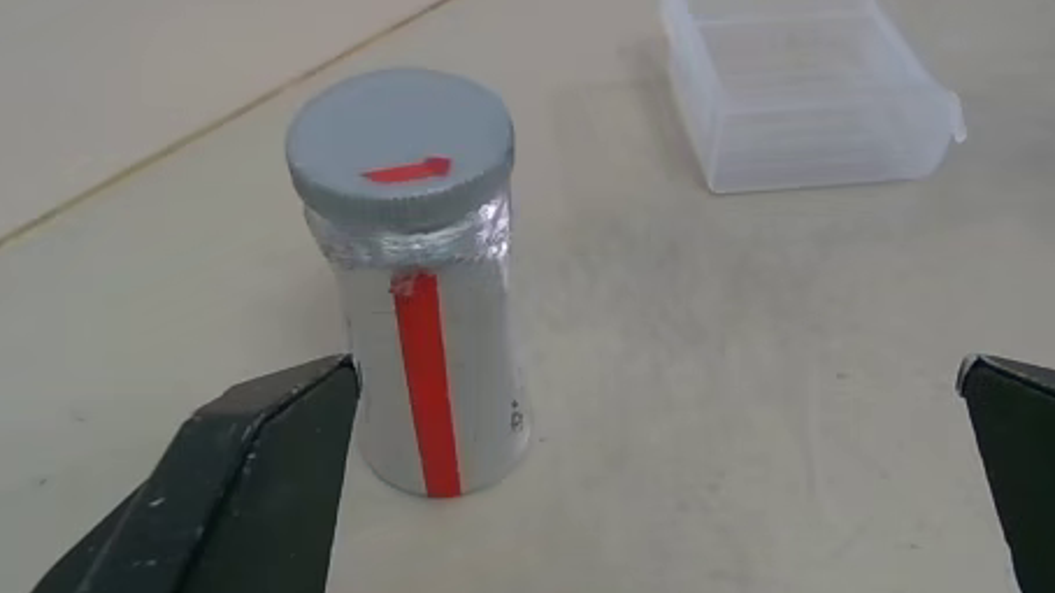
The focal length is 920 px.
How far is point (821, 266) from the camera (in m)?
0.319
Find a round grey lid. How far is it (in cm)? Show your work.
Pixel: (398, 149)
Edge pixels: (286, 148), (512, 148)
Apparent size = 512 - 286 = 226 px
True size: about 4.8 cm
Depth = focal length * true size / apparent size = 920 * 4.8 / 226 = 19.5 cm
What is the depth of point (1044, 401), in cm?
8.6
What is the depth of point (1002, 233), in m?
0.332
